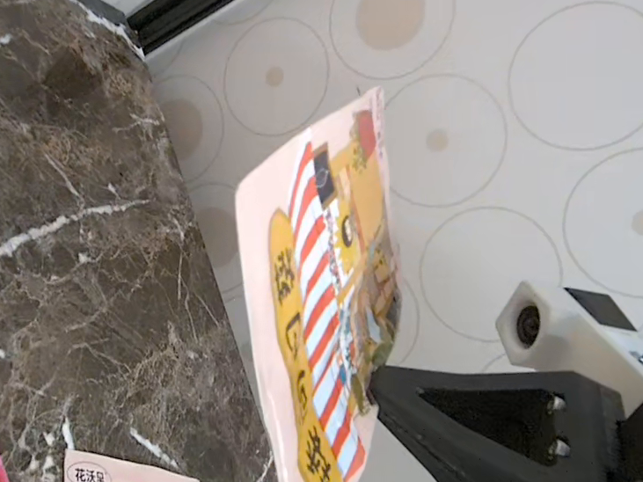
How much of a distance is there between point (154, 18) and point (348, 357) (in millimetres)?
463

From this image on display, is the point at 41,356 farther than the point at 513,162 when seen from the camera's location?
No

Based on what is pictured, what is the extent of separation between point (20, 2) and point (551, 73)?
40.8 centimetres

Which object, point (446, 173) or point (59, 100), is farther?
point (446, 173)

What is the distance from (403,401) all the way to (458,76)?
36.6 cm

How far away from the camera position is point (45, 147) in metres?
0.34

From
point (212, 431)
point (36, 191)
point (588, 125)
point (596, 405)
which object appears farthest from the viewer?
point (588, 125)

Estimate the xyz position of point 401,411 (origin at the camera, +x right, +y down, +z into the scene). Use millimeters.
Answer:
(27, 59, 230)

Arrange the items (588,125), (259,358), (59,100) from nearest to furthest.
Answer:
(259,358) < (59,100) < (588,125)

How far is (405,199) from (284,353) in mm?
397

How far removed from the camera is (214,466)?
0.41 meters

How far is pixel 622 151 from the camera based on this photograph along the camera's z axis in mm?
512

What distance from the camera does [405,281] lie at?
549 millimetres

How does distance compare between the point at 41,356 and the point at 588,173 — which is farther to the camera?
the point at 588,173

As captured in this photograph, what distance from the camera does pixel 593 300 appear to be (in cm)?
31.2

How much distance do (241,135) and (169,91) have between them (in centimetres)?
9.2

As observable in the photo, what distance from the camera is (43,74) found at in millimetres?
365

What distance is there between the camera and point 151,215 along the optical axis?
441 millimetres

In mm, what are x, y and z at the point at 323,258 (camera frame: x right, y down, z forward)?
(-1, 5, 198)

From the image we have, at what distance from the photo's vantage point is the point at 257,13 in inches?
22.47

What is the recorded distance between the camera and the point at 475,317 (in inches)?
21.16

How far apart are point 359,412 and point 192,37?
0.47 metres

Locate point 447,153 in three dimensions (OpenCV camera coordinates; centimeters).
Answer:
(10.0, -7.0, 53.9)
